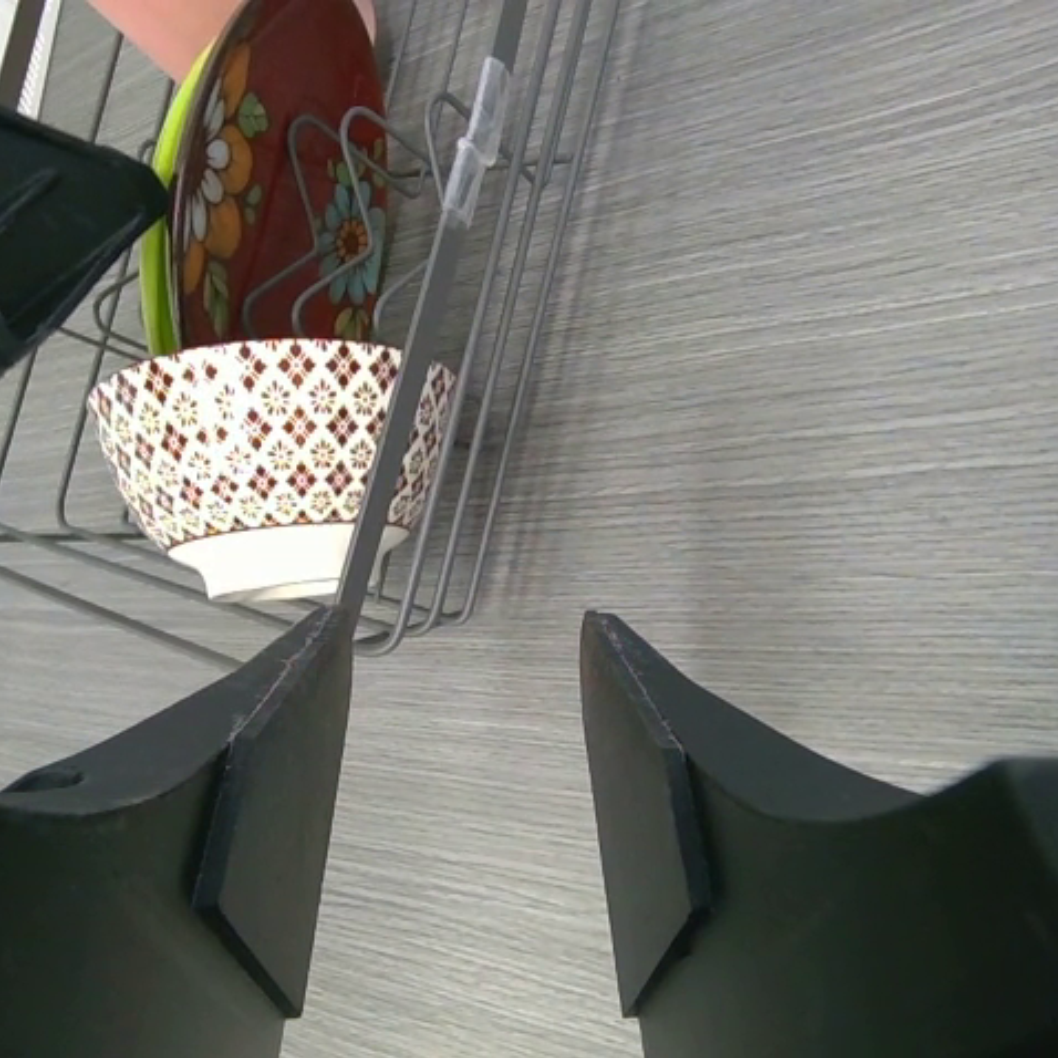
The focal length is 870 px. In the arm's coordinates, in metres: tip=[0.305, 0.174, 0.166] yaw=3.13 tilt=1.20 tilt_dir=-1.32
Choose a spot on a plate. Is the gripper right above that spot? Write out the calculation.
Plate: at (293, 60)
Going straight down, the gripper lands at: (731, 685)
Error right in the image ~ -0.093 m
Error up in the image ~ 0.195 m
Image right, in the arm's axes = (cos(yaw), sin(yaw)) = (cos(3.13), sin(3.13)) = (-1.000, 0.012)
Image up, in the arm's axes = (-sin(yaw), cos(yaw)) = (-0.012, -1.000)
Move = error right * image right + error up * image up = -0.093 * (-1.000, 0.012) + 0.195 * (-0.012, -1.000) = (0.091, -0.196) m
Target = tip + move = (0.305, 0.174) + (0.091, -0.196) = (0.396, -0.022) m
Length of the move = sqrt(0.091**2 + (-0.196)**2) = 0.216 m
Lined up (within 0.02 m)? 0.216 >= 0.02, so no
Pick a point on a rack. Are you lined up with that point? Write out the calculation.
Rack: at (445, 585)
Going straight down, the gripper lands at: (731, 685)
Error right in the image ~ -0.097 m
Error up in the image ~ 0.039 m
Image right, in the arm's axes = (cos(yaw), sin(yaw)) = (cos(3.13), sin(3.13)) = (-1.000, 0.012)
Image up, in the arm's axes = (-sin(yaw), cos(yaw)) = (-0.012, -1.000)
Move = error right * image right + error up * image up = -0.097 * (-1.000, 0.012) + 0.039 * (-0.012, -1.000) = (0.097, -0.040) m
Target = tip + move = (0.305, 0.174) + (0.097, -0.040) = (0.402, 0.134) m
Length of the move = sqrt(0.097**2 + (-0.040)**2) = 0.105 m
Lined up (within 0.02 m)? 0.105 >= 0.02, so no
